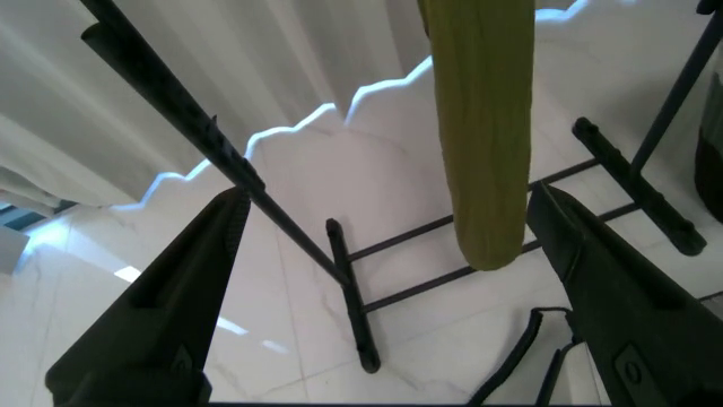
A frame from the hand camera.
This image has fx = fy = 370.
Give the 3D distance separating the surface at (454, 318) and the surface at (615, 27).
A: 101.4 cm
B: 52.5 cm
A
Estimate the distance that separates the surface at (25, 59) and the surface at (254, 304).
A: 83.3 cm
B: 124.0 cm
A
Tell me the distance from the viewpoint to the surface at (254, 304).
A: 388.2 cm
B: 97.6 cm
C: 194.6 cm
B
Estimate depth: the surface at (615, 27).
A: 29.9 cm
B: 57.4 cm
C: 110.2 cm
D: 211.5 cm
C
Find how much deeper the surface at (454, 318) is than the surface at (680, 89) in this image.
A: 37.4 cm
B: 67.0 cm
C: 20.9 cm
C
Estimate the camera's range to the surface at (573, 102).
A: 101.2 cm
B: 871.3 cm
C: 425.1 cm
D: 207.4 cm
A
